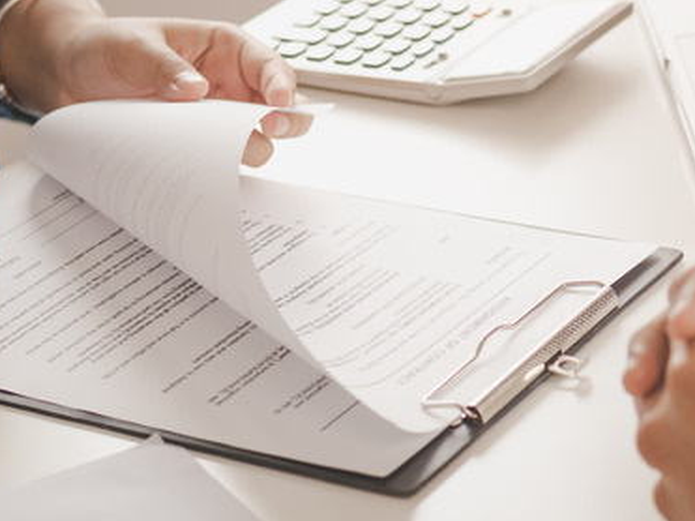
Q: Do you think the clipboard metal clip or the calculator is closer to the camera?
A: clipboard metal clip
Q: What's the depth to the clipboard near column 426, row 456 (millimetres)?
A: 795
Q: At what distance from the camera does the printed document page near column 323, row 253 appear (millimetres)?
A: 924
